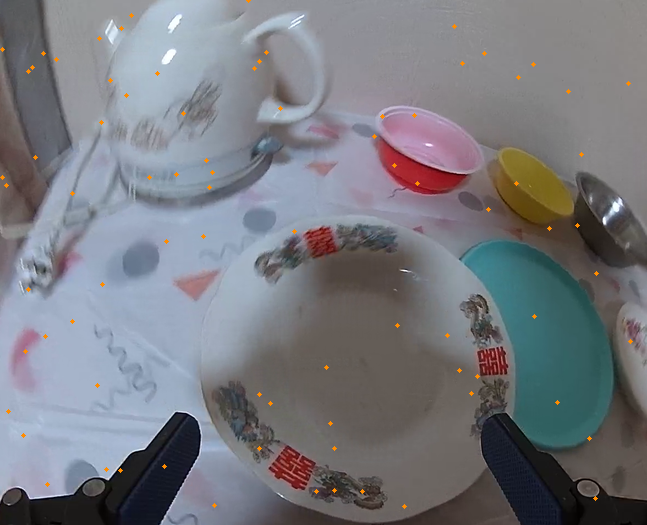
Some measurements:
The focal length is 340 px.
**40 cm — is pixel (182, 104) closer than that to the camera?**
Yep.

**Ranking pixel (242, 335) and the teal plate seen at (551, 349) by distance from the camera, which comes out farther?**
teal plate seen at (551, 349)

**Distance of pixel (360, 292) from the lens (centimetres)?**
24.4

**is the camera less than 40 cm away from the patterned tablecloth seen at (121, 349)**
Yep.

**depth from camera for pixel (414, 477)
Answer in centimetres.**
15.5

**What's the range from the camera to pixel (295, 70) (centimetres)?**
35.5

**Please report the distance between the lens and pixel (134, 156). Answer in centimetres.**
23.2

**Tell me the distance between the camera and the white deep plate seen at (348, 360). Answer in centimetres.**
21.3

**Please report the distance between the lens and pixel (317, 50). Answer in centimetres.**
20.4

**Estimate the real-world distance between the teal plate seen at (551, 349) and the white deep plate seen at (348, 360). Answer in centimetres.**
19.4

